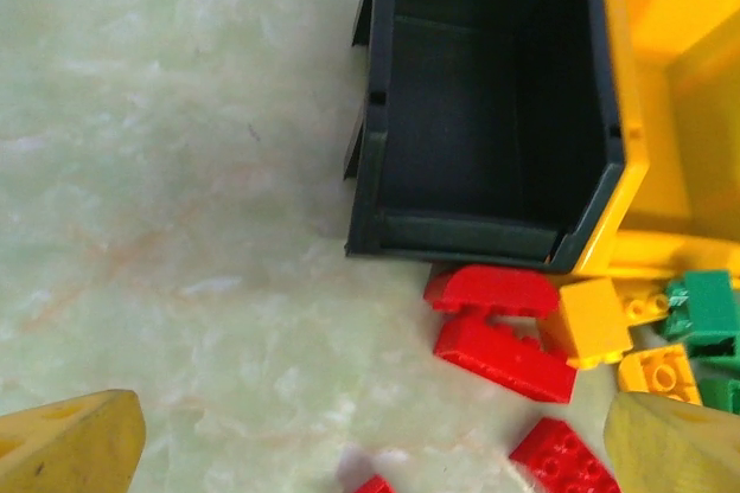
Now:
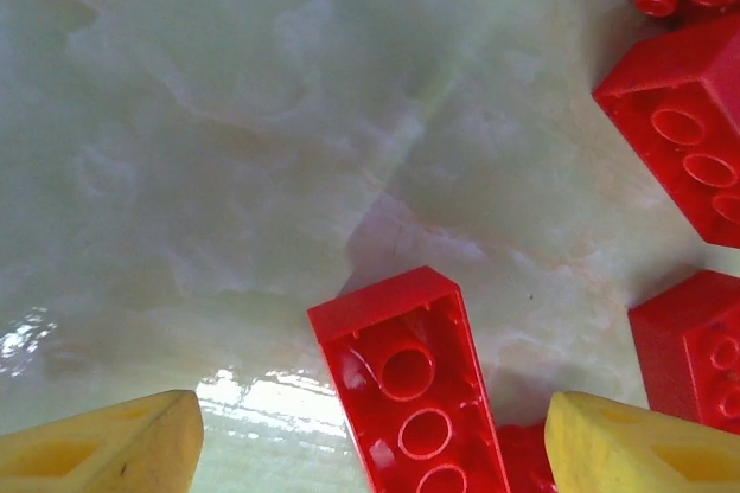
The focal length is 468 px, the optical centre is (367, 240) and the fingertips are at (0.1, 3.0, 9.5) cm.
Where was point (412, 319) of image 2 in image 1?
out of view
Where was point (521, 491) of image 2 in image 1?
out of view
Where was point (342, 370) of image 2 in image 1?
out of view
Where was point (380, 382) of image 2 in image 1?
out of view
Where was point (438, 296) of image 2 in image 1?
[379, 489]
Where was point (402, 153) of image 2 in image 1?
[348, 420]
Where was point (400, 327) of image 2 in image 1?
out of view
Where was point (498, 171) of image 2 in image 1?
[399, 410]
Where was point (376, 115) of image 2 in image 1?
[330, 408]
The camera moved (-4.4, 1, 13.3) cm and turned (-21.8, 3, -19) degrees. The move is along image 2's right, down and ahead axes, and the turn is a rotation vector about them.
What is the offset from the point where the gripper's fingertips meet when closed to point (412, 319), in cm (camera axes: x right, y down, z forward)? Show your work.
In image 1: out of view, so can't triangulate
Depth ≈ 10.5 cm
Right of the camera = (x - centre x) * depth / focal length = (412 - 367) * 10.5 / 468 = 1.0 cm
Down from the camera = (y - centre y) * depth / focal length = (319 - 240) * 10.5 / 468 = 1.8 cm
From the fingertips = (right, down, depth) - fingertips = (1.0, 1.8, 10.5) - (0.1, 3.0, 9.5) = (0.9, -1.2, 1.0) cm
Between the fingers? maybe
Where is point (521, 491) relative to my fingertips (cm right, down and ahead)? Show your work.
In image 1: out of view, so can't triangulate
Depth ≈ 12.4 cm
Right of the camera = (x - centre x) * depth / focal length = (521 - 367) * 12.4 / 468 = 4.1 cm
Down from the camera = (y - centre y) * depth / focal length = (491 - 240) * 12.4 / 468 = 6.7 cm
From the fingertips = (right, down, depth) - fingertips = (4.1, 6.7, 12.4) - (0.1, 3.0, 9.5) = (4.0, 3.7, 2.9) cm
Between the fingers? no
